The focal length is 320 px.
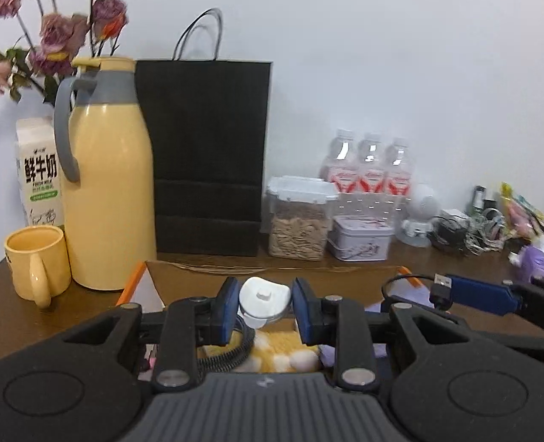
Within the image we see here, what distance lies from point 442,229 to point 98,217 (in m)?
0.69

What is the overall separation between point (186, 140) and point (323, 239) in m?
0.28

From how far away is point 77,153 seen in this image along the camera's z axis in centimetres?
32.9

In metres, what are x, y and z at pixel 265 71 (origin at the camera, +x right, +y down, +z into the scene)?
(-0.009, -0.231, 0.454)

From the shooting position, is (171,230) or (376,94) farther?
(376,94)

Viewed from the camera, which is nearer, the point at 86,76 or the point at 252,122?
the point at 86,76

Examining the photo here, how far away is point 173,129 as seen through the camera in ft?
1.59

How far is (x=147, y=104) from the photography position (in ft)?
1.53

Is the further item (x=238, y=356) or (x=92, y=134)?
(x=92, y=134)

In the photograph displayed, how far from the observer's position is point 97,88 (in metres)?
0.33

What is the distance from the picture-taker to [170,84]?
460 millimetres

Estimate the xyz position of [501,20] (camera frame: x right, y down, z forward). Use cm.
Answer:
(61.6, -52.1, 54.7)

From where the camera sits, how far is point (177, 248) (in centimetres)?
54.3

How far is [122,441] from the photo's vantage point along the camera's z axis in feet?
0.13

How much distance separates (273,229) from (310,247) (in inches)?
2.82

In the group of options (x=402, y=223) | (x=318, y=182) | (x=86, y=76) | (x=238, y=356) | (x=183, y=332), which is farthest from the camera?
(x=402, y=223)

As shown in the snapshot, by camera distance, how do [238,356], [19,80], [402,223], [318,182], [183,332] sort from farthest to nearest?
[402,223]
[318,182]
[19,80]
[238,356]
[183,332]

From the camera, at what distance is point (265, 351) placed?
26.1 centimetres

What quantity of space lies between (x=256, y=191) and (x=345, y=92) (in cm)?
28.2

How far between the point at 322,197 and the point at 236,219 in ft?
0.48

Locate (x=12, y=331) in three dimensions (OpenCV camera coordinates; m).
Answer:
(-0.314, 0.139, 0.272)

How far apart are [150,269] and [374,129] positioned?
516 mm

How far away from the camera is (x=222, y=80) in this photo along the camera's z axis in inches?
18.17
